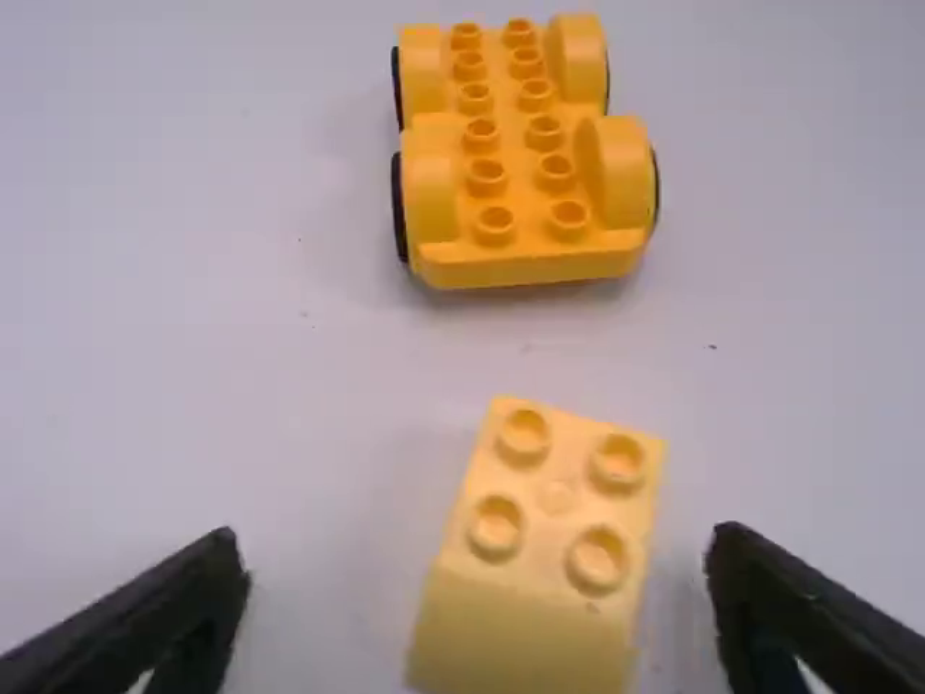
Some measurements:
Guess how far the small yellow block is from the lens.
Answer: 7.8cm.
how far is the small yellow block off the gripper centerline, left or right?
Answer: 0.9cm right.
